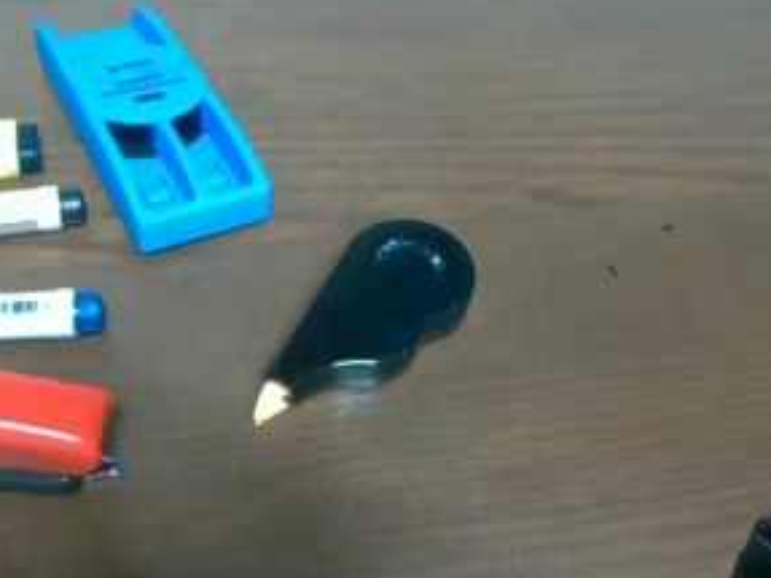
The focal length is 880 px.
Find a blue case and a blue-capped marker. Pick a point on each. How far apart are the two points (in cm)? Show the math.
Blue case: at (159, 130), depth ≈ 33.3 cm
Blue-capped marker: at (63, 313), depth ≈ 28.0 cm
Offset in the image plane ≈ 6.9 cm
Depth offset = 33.3 − 28.0 = 5.3 cm
Straight-line distance = √(offset in the image plane² + depth offset²) = √(6.9² + 5.3²) = 8.7 cm
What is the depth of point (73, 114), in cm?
35.0
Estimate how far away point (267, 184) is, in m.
0.323
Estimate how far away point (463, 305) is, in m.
0.297
